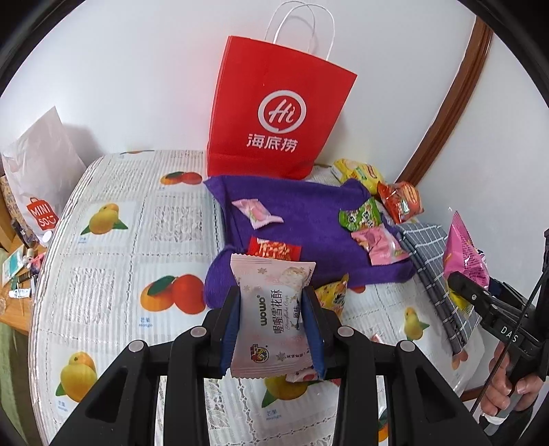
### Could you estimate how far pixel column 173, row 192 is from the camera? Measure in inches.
13.2 inches

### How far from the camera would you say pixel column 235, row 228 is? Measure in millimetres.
305 millimetres

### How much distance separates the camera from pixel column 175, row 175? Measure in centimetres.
37.1 centimetres

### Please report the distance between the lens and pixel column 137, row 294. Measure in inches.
8.3 inches

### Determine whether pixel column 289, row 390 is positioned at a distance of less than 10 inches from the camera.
yes

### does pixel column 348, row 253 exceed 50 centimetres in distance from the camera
no

